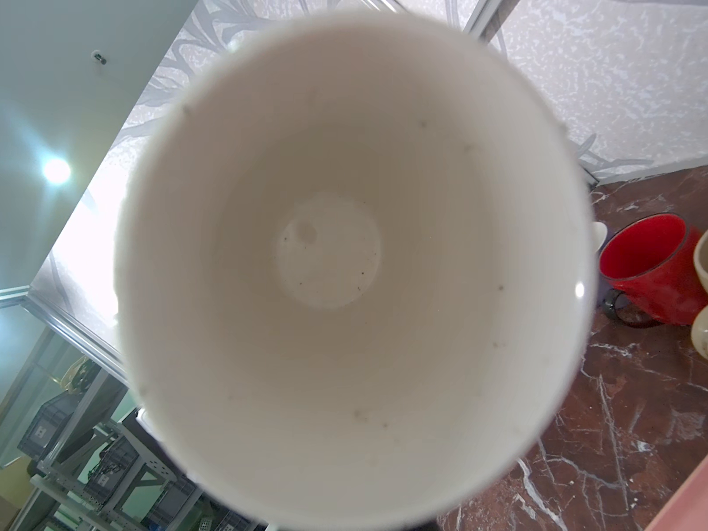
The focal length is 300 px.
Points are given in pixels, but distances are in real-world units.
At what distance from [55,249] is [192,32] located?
59.7 cm

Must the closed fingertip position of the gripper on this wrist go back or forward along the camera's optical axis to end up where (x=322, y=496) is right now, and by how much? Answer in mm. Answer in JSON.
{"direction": "back", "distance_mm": 35}

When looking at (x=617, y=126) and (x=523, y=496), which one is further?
(x=617, y=126)

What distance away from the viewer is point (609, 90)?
487mm

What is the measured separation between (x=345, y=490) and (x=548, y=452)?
42.8cm

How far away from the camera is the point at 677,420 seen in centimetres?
28.2

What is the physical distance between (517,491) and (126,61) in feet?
7.915

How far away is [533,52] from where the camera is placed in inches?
20.66

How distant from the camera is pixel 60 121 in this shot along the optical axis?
168.8cm

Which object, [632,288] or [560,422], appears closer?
[632,288]

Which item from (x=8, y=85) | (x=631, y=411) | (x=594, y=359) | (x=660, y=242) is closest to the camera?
(x=631, y=411)

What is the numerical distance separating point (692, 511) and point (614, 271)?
0.223 m

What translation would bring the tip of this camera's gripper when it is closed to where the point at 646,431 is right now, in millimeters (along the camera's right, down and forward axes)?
(295, 105, 204)

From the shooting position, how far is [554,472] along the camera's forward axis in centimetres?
34.7

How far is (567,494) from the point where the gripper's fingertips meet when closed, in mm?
374

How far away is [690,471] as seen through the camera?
255mm

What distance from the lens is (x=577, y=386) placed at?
1.276 ft

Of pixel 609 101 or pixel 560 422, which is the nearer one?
pixel 560 422

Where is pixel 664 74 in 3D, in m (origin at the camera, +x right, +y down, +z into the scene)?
(0.429, -0.247, 0.415)

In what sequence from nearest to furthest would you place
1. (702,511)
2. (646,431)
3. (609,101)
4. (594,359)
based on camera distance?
(702,511)
(646,431)
(594,359)
(609,101)

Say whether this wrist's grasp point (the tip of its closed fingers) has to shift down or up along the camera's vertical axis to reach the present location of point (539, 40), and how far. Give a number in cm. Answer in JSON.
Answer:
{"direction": "up", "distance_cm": 40.1}

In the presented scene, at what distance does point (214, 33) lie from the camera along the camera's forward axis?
2.242 ft

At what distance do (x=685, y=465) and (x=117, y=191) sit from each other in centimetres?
103.7

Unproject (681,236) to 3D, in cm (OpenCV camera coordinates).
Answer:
(35.0, -2.9, 32.0)

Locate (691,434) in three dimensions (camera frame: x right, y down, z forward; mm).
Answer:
(305, 143, 268)

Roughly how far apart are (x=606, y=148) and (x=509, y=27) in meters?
0.290

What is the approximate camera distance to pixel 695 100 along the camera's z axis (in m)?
0.415
